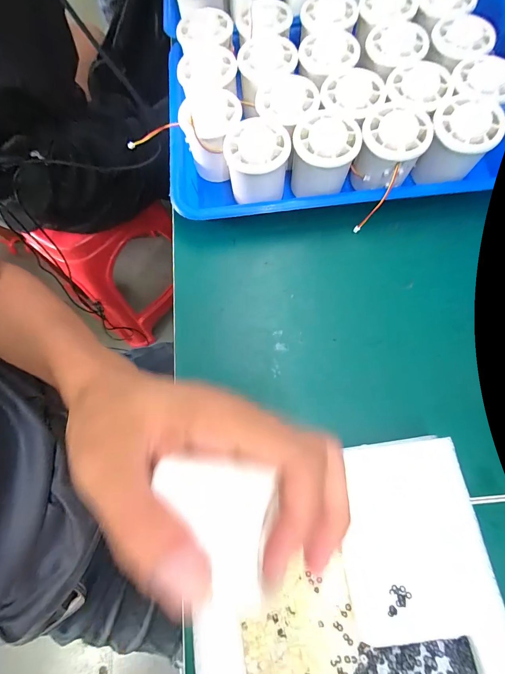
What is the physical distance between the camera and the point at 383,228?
31.3cm

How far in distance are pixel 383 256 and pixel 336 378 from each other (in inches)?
5.11

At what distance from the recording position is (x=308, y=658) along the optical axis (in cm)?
18.6

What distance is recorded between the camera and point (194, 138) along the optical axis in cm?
29.0

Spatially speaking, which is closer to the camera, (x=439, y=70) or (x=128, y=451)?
(x=128, y=451)

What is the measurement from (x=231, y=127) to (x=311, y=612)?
373 millimetres

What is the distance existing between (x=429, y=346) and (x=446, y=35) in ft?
0.979

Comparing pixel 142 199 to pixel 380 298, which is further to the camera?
pixel 142 199

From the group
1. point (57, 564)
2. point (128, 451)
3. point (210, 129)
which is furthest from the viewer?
point (57, 564)

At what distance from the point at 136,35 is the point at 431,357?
3.831 feet

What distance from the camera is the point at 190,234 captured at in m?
0.332

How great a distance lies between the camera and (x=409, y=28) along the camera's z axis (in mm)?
314

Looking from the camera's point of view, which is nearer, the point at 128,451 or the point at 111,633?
the point at 128,451

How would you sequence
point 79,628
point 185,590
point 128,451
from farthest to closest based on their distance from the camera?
point 79,628 > point 128,451 > point 185,590

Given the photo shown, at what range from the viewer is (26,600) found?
31.2 cm

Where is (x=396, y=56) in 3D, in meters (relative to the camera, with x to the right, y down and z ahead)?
(0.133, -0.259, 0.303)

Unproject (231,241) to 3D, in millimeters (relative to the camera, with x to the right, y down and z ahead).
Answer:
(-21, -95, 322)

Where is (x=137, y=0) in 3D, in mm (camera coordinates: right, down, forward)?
(-283, -823, 804)

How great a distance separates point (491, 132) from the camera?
270 mm

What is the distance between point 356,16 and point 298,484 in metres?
0.445

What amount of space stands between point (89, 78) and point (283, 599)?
39.30 inches

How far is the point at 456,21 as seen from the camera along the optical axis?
0.318 meters

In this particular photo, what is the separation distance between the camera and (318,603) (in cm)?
19.6
